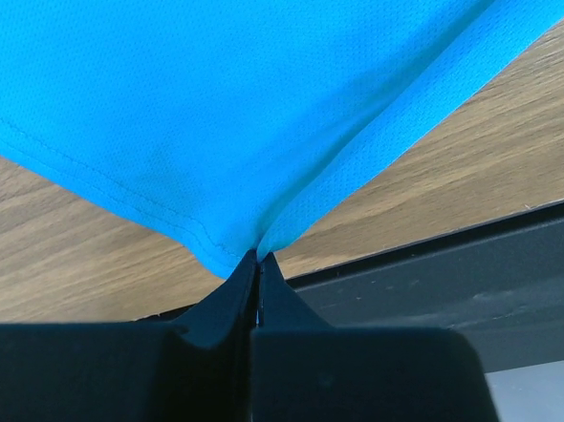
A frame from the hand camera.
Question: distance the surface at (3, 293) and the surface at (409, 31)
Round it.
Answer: 9 inches.

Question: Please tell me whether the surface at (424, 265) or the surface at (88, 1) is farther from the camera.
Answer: The surface at (424, 265).

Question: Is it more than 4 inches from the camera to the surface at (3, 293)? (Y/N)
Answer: Y.

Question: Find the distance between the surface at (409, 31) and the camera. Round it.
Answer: 5 inches.

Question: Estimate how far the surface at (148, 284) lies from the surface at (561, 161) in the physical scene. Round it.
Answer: 8 inches.

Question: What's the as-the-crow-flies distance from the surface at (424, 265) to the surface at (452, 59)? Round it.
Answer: 4 inches.

